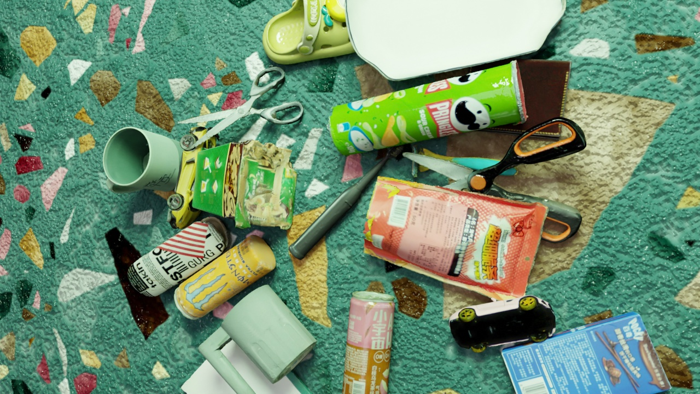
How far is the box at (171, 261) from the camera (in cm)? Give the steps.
Endpoints: (133, 287), (225, 226)
Real size ≈ 16.4 cm
Size in pixels = √((225 - 133)² + (287 - 226)²) = 110 px
Focal length ≈ 500 px
Depth = focal length · real size / size in pixels = 500 · 16.4 / 110 = 74.5 cm
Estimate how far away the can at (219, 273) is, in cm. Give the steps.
Endpoints: (177, 308), (269, 246)
Real size ≈ 15.8 cm
Size in pixels = √((269 - 177)² + (308 - 246)²) = 111 px
Depth = focal length · real size / size in pixels = 500 · 15.8 / 111 = 71.2 cm
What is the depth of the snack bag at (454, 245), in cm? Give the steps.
Endpoints: (367, 214), (534, 256)
Real size ≈ 21.2 cm
Size in pixels = √((534 - 367)² + (256 - 214)²) = 172 px
Depth = focal length · real size / size in pixels = 500 · 21.2 / 172 = 61.6 cm
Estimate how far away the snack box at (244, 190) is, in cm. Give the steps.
Endpoints: (194, 184), (296, 184)
Real size ≈ 14.1 cm
Size in pixels = 296 - 194 = 102 px
Depth = focal length · real size / size in pixels = 500 · 14.1 / 102 = 69.1 cm
